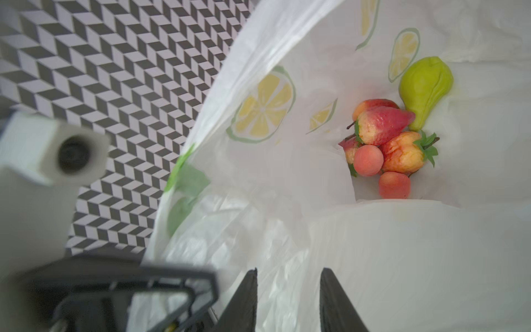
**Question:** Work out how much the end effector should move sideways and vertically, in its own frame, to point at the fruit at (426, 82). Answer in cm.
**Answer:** right 22.6 cm / up 6.8 cm

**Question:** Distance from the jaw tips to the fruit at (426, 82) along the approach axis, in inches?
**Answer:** 8.8 in

